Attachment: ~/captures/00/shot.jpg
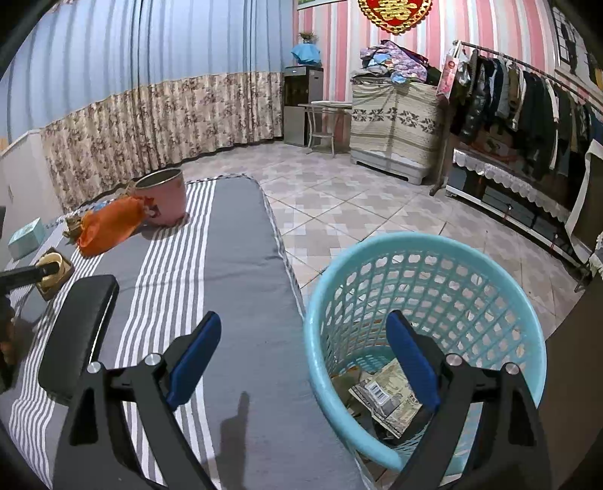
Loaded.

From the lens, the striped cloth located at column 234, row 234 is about 0.287 meters away.
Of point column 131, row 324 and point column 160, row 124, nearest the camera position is point column 131, row 324.
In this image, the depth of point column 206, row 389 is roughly 0.132 meters.
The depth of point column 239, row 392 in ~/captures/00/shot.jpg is 0.133 meters.
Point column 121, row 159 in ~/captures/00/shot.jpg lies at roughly 1.636 meters from the camera.
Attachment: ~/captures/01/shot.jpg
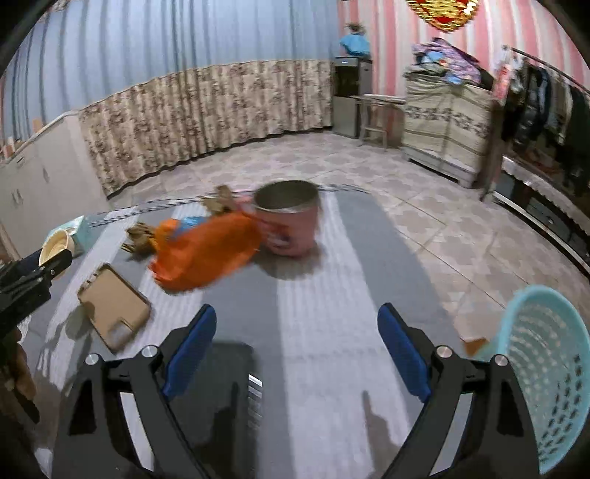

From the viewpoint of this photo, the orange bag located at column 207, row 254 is 0.236 meters away.
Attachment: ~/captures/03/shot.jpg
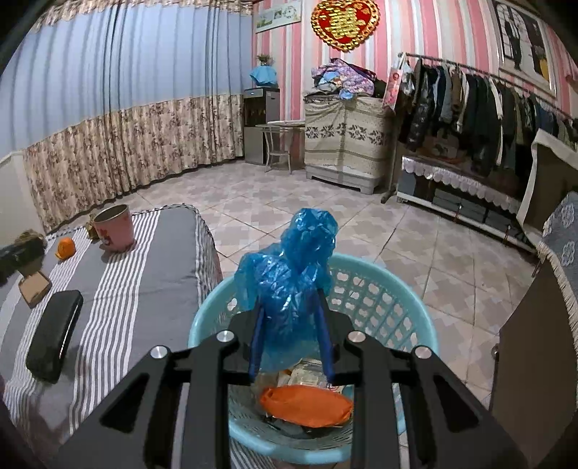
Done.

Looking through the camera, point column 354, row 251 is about 1.168 meters away.
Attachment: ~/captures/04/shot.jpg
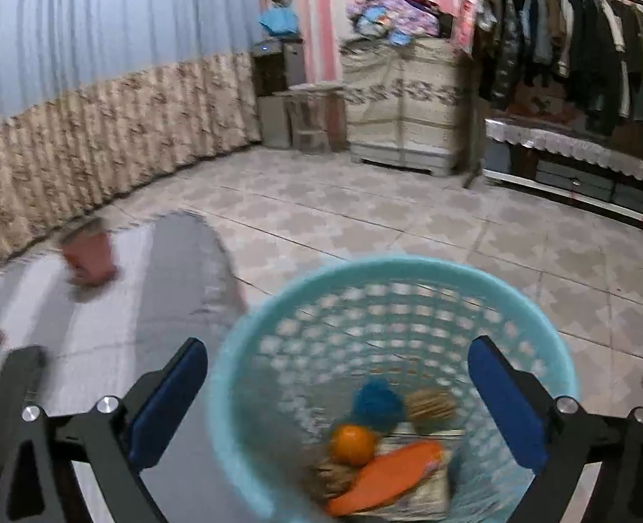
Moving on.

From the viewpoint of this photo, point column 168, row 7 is 1.754 meters away.
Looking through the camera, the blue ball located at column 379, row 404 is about 0.345 meters away.
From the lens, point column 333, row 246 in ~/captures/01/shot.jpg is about 0.277 meters away.
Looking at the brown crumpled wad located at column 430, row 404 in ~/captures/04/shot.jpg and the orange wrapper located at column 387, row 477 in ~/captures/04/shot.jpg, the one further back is the brown crumpled wad.
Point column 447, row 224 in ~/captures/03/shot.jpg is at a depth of 1.477 meters.
